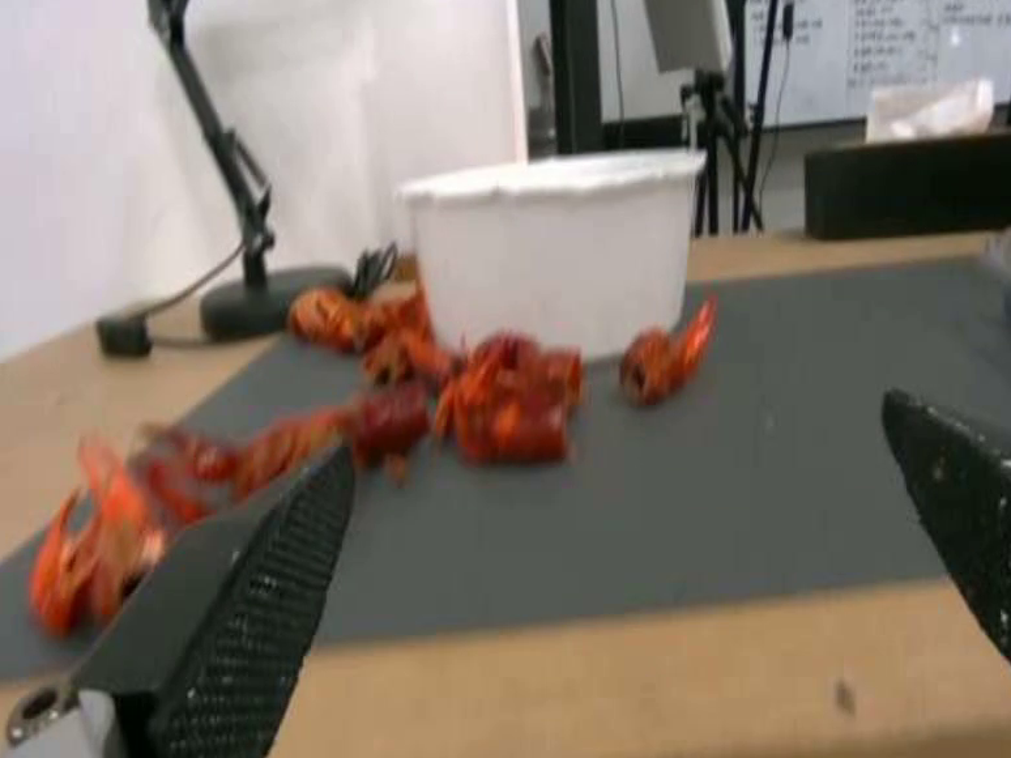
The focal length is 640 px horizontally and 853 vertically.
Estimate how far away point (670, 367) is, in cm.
35.1
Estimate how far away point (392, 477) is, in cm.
30.3
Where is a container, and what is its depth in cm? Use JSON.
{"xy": [563, 251], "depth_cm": 38.0}
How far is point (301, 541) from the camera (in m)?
0.10
